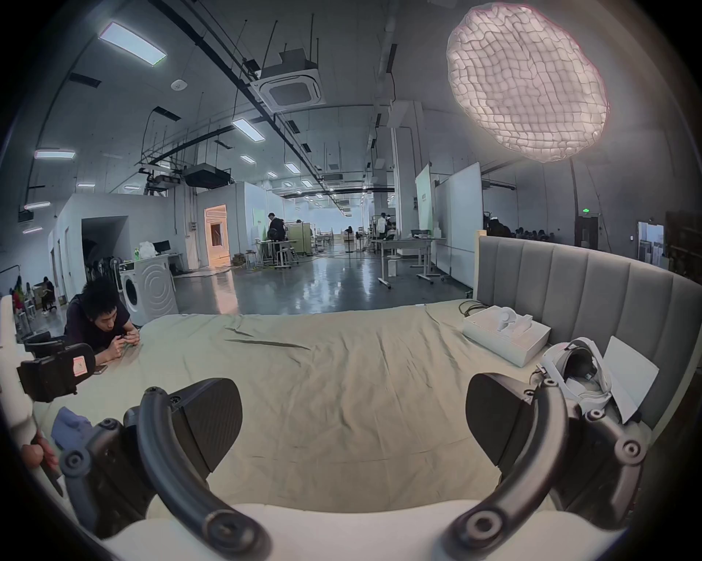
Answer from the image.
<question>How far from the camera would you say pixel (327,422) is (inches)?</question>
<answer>15.1</answer>
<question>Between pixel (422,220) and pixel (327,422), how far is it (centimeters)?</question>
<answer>430.9</answer>
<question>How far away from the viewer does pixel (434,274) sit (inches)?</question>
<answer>143.4</answer>
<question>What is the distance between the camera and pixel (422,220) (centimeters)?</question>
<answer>408.3</answer>
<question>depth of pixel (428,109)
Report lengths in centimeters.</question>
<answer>489.4</answer>
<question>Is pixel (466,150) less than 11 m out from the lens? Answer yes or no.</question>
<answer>Yes.</answer>
